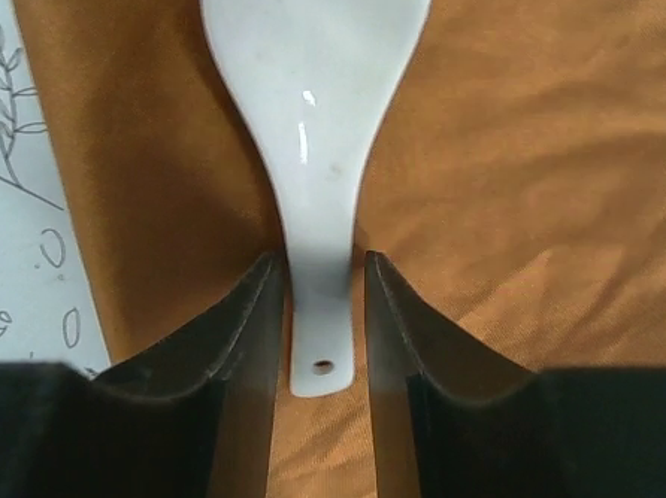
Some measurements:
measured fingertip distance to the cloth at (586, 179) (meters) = 0.073
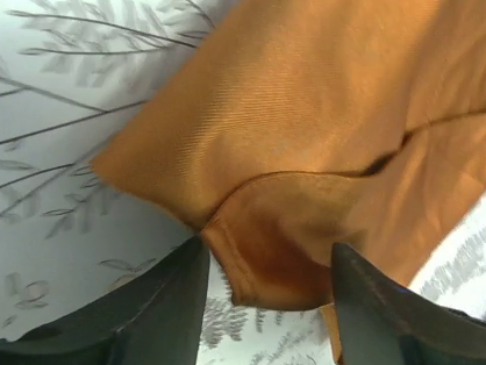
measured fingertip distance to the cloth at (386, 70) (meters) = 0.073
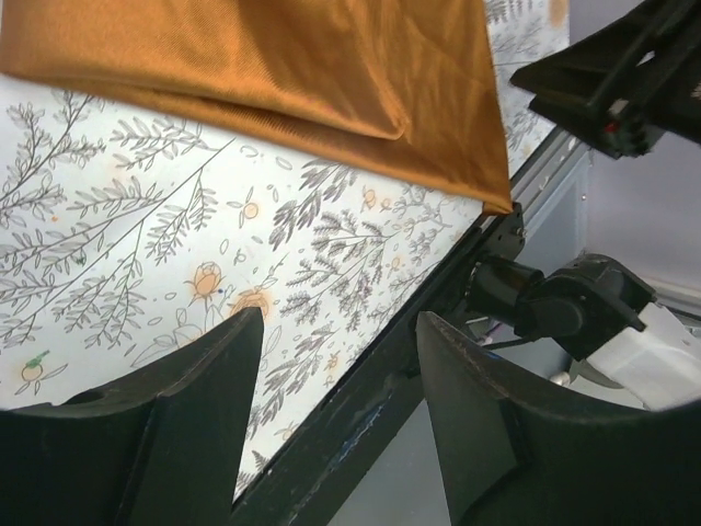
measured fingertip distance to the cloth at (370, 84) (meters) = 0.186
